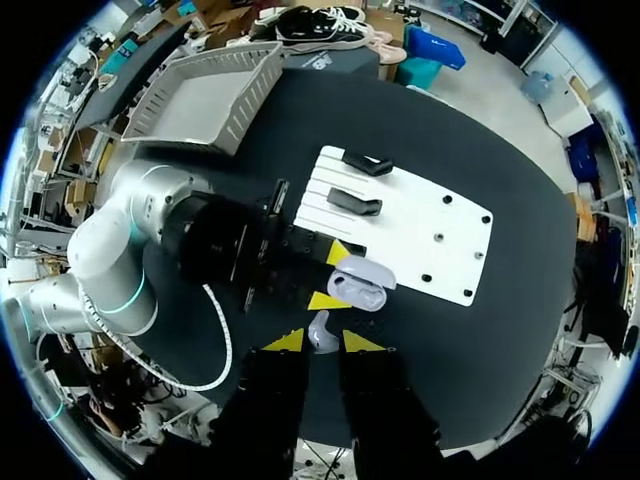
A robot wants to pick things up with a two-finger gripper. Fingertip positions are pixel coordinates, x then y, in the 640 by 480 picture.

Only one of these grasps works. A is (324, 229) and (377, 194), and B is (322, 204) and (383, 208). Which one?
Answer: B

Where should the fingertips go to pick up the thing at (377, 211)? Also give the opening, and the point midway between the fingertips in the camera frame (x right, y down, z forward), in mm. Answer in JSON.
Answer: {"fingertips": [[323, 197], [383, 214]], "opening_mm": 85, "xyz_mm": [39, -61, 276]}

